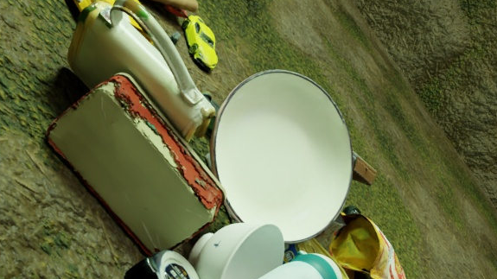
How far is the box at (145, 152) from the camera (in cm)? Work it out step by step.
Endpoints: (80, 98), (195, 235)
True span ≈ 17.2 cm
Apparent span = √((195 - 80)² + (235 - 98)²) = 179 px
Focal length ≈ 790 px
Distance from the camera = focal length × true span / apparent span = 790 × 17.2 / 179 = 75.9 cm
